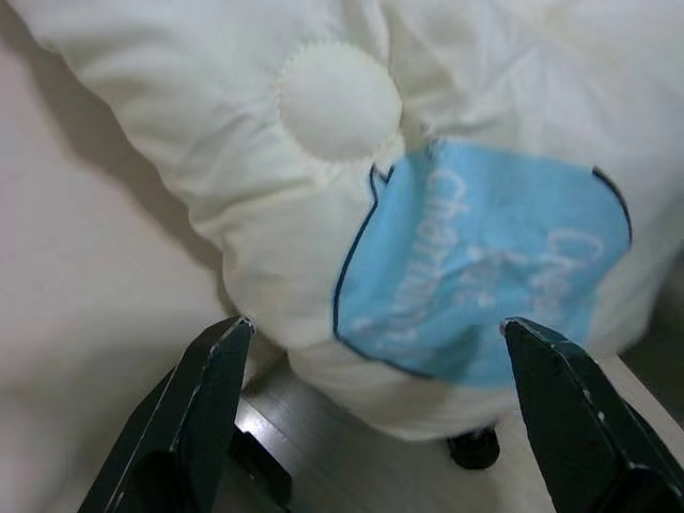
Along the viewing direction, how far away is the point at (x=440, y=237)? About 137 mm
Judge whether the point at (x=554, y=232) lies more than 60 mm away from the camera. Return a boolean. True
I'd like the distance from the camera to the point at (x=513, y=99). About 142 mm
